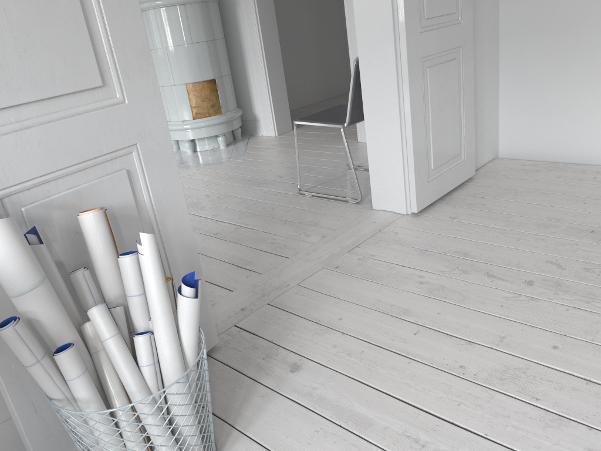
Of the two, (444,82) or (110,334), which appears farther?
(444,82)

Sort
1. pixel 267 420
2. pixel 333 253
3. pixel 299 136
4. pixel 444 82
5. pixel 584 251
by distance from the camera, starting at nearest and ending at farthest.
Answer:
pixel 267 420, pixel 584 251, pixel 333 253, pixel 444 82, pixel 299 136

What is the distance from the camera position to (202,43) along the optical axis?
446 centimetres

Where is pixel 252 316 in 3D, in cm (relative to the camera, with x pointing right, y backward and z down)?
(-18, -200, 36)

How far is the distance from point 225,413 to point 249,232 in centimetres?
139

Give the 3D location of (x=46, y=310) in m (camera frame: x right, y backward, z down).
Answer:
(-0.55, -1.13, 0.19)

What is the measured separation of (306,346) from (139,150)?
0.84 meters

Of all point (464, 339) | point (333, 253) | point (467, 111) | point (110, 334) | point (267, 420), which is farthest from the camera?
point (467, 111)

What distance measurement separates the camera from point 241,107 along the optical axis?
17.0ft

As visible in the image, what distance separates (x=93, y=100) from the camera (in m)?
1.34

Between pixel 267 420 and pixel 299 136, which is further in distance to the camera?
pixel 299 136

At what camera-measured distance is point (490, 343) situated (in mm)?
1648

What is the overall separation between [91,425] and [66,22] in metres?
0.95

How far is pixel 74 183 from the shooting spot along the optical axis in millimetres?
1323

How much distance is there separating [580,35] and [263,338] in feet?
8.04

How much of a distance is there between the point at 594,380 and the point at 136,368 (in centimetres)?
122

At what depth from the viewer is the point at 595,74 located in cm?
291

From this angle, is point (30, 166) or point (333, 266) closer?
point (30, 166)

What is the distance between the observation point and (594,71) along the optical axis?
114 inches

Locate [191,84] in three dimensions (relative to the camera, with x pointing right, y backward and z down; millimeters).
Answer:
(-949, -4538, -1215)

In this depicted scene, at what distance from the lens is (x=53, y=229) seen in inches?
50.3

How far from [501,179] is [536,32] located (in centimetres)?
89

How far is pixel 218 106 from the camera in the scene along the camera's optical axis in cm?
469
